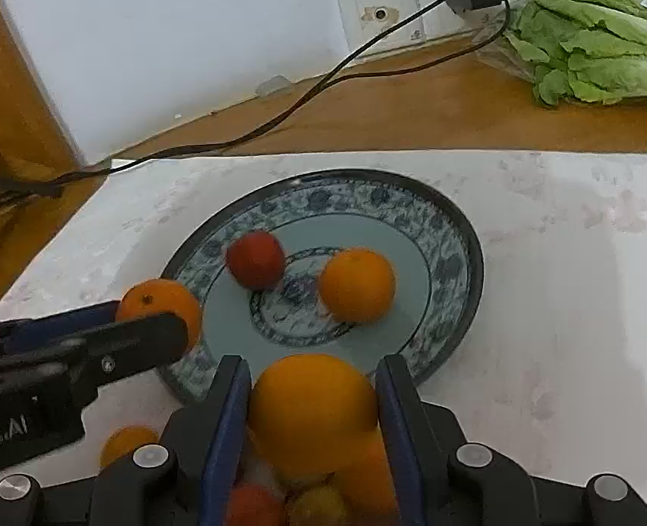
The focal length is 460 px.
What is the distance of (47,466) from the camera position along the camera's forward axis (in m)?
0.201

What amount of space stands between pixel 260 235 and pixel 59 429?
6.47 inches

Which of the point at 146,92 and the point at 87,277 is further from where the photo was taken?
the point at 146,92

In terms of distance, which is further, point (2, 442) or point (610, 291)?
point (610, 291)

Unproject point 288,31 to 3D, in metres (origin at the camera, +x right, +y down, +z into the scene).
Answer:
(-0.036, -0.244, 0.447)

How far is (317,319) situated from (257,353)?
0.111 feet

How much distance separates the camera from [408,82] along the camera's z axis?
420 mm

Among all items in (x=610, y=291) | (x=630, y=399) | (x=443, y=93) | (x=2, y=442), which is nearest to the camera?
(x=2, y=442)

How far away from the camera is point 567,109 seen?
32.8 cm

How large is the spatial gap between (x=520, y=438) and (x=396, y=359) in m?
0.091

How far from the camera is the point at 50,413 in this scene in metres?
0.089

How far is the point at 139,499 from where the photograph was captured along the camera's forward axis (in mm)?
65

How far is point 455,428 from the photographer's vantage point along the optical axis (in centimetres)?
9.2

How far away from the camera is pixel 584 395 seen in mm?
168

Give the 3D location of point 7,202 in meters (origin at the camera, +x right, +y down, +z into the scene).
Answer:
(-0.378, -0.070, 0.460)

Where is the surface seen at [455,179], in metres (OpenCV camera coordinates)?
(0.086, -0.054, 0.292)

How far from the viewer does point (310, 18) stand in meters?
0.443

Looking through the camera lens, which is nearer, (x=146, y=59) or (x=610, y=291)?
(x=610, y=291)

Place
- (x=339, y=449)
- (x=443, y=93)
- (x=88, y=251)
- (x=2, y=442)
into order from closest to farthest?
(x=2, y=442), (x=339, y=449), (x=88, y=251), (x=443, y=93)

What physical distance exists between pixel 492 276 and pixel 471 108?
19.4 centimetres

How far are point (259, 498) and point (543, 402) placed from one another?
4.68 inches

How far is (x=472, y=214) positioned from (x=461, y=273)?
6.2 centimetres

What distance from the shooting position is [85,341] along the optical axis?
125 millimetres
